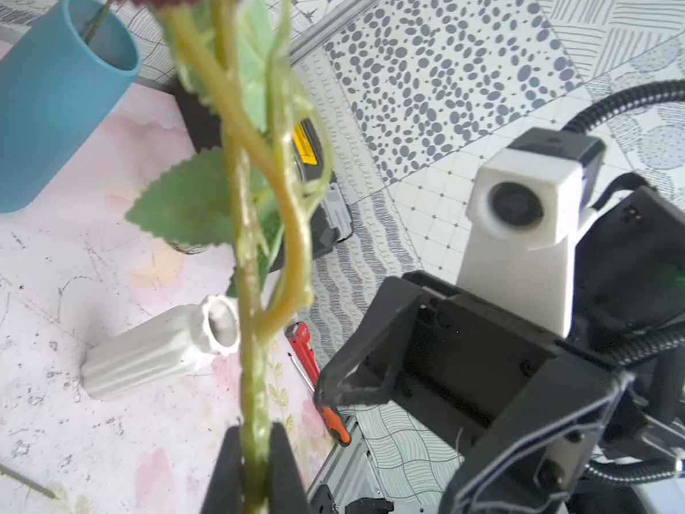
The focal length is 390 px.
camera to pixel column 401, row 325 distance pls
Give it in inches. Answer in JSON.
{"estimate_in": 8.4}
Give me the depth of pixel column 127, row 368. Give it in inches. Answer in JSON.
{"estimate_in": 13.3}
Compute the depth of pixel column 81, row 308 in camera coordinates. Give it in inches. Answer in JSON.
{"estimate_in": 15.2}
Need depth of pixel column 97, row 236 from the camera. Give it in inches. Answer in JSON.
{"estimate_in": 17.0}
